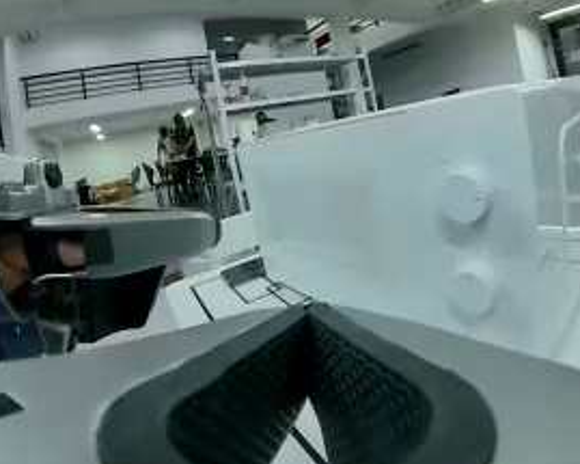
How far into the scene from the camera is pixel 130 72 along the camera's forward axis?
4.046 m

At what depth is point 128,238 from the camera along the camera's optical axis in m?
0.169

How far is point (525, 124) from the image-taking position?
168mm

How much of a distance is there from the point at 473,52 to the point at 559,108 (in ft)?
15.738

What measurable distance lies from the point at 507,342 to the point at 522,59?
4841 millimetres

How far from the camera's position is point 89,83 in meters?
3.936

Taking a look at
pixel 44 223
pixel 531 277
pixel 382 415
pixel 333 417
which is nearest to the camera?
pixel 382 415

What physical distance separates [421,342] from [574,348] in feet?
0.975

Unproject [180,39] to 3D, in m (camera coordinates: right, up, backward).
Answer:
(-1.657, 2.699, -4.043)

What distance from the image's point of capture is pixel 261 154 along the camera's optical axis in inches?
19.11

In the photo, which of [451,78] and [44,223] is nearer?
[44,223]

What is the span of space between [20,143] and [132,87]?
2.085 metres

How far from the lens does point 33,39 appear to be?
3.558 metres

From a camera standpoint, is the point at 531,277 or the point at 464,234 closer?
the point at 531,277

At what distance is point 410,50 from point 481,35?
3.614 feet

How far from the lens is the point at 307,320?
10.9 centimetres

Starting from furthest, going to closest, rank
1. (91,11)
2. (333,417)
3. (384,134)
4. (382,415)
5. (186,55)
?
(186,55)
(91,11)
(384,134)
(333,417)
(382,415)

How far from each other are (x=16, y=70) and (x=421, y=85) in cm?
627.1

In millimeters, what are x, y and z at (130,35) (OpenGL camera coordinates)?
(-2376, 2695, -3862)

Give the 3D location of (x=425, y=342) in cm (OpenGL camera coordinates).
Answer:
(3.7, -3.2, -8.9)

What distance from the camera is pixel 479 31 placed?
3.489 m

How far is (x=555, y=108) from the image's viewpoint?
0.198m
